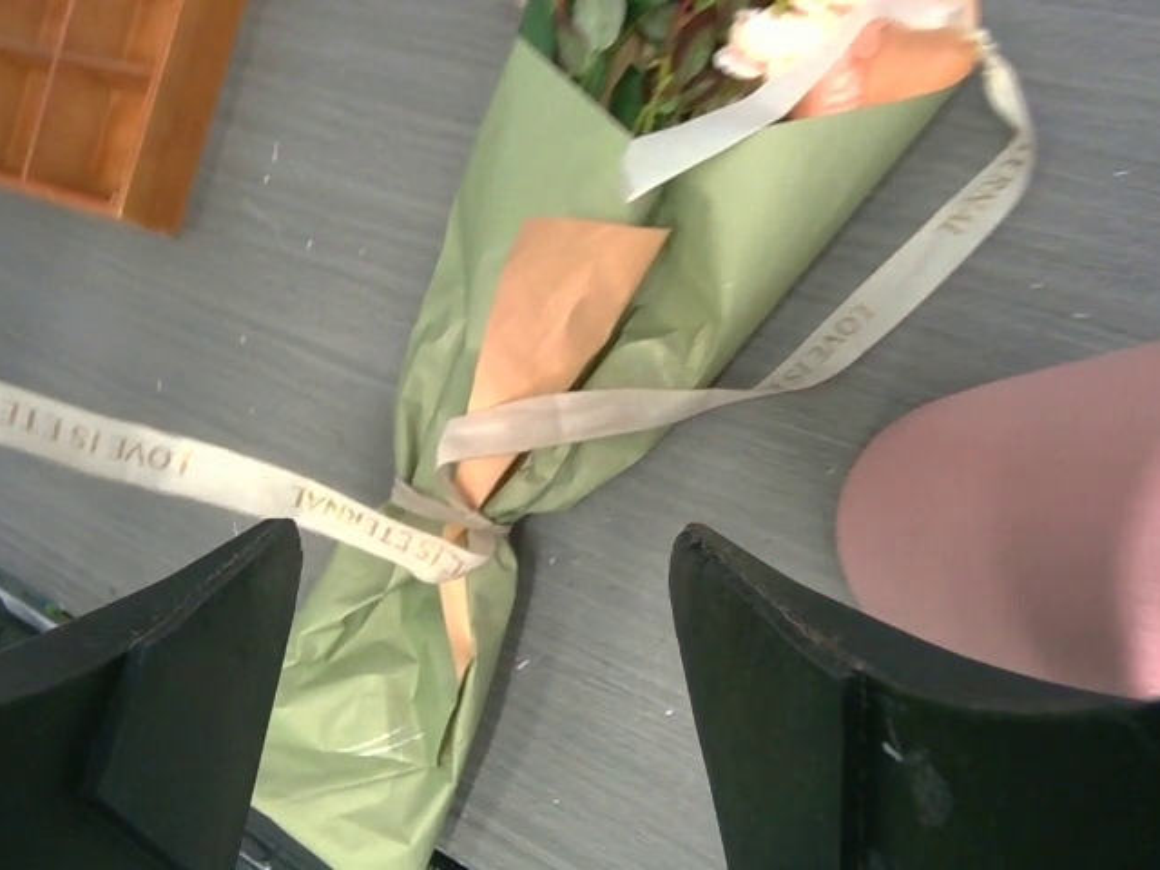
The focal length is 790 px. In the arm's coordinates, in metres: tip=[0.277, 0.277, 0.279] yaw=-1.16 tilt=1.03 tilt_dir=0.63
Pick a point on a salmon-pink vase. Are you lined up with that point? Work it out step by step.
Salmon-pink vase: pixel (1055, 526)
Going straight down, the gripper lands at: (667, 537)
Error right in the image ~ 0.100 m
Error up in the image ~ 0.002 m
Image right, in the arm's axes = (cos(yaw), sin(yaw)) = (cos(-1.16), sin(-1.16)) = (0.399, -0.917)
Image up, in the arm's axes = (-sin(yaw), cos(yaw)) = (0.917, 0.399)
Move = error right * image right + error up * image up = 0.100 * (0.399, -0.917) + 0.002 * (0.917, 0.399) = (0.042, -0.091) m
Target = tip + move = (0.277, 0.277) + (0.042, -0.091) = (0.319, 0.186) m
Length of the move = sqrt(0.042**2 + (-0.091)**2) = 0.100 m
Lined up (within 0.02 m)? 0.100 >= 0.02, so no
